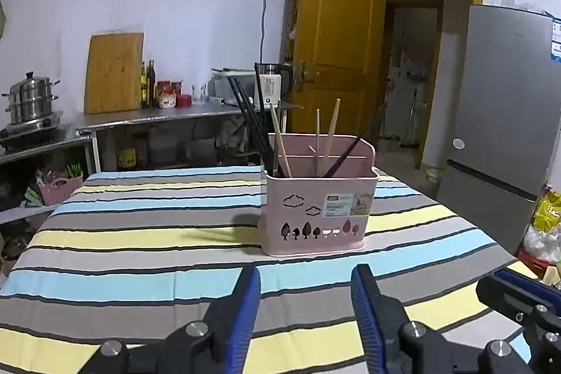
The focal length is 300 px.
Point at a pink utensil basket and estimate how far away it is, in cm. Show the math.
Position in the image: (309, 214)
Opposite edges: (262, 192), (372, 200)
Size in pixels = √((372 − 262)² + (200 − 192)²) = 110 px
Physical size ≈ 14.2 cm
Depth = focal length × physical size ÷ size in pixels = 300 × 14.2 ÷ 110 = 38.7 cm
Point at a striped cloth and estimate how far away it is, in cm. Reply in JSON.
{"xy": [133, 257], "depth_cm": 32.8}
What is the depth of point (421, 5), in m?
2.625
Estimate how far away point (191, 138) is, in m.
1.665
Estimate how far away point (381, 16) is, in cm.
189.0
